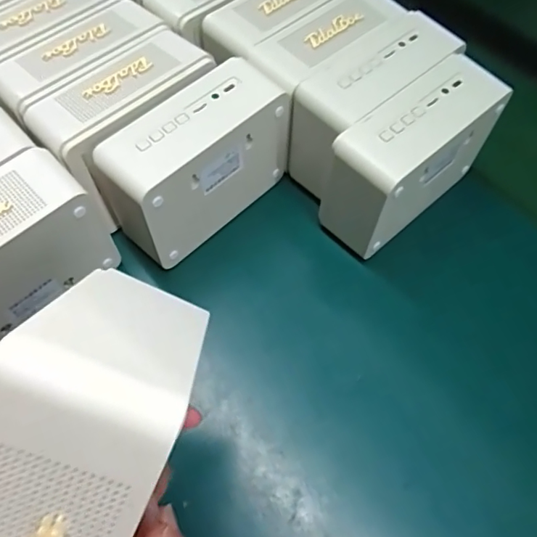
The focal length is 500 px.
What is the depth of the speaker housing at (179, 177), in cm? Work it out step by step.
Edge pixels: (119, 223), (289, 96)
Real size ≈ 16.3 cm
Size in the image = √((289 - 119)² + (223 - 96)²) = 212 px
Depth = focal length · real size / size in the image = 500 · 16.3 / 212 = 38.4 cm
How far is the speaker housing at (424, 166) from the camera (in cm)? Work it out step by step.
Edge pixels: (322, 225), (494, 75)
Real size ≈ 17.8 cm
Size in the image = √((494 - 322)² + (225 - 75)²) = 228 px
Depth = focal length · real size / size in the image = 500 · 17.8 / 228 = 39.0 cm
